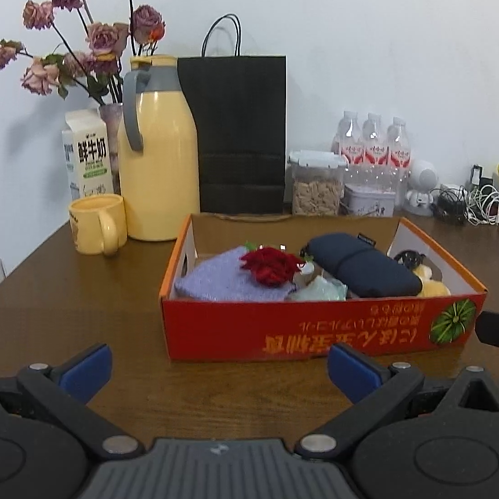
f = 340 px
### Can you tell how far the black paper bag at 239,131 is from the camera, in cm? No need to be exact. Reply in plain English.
The black paper bag at 239,131 is at a depth of 63 cm.

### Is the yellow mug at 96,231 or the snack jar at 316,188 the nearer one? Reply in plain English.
The nearer to the camera, of the yellow mug at 96,231 and the snack jar at 316,188, is the yellow mug.

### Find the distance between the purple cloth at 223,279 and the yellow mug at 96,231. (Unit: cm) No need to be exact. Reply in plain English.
The direct distance between the purple cloth at 223,279 and the yellow mug at 96,231 works out to 27 cm.

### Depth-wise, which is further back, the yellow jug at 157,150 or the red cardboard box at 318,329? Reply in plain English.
Depth comparison of the yellow jug at 157,150 and the red cardboard box at 318,329: the farther is the yellow jug.

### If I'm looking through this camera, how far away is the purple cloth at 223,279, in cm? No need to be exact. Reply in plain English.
In this image, the depth of the purple cloth at 223,279 is roughly 33 cm.

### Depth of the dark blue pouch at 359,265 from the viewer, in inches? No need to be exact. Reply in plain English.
The dark blue pouch at 359,265 has a depth from the camera of 13 in.

